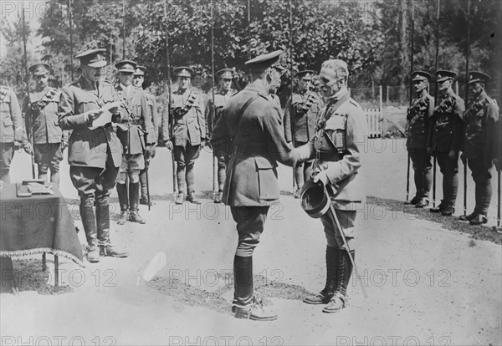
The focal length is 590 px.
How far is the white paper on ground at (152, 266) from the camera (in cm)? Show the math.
Edge pixels: (165, 254), (142, 279)
Physical size ≈ 31.8 cm
Apparent size = sqrt((165 - 142)^2 + (279 - 254)^2) = 34 px
Distance = focal length * physical size / apparent size = 590 * 31.8 / 34 = 551.8 cm
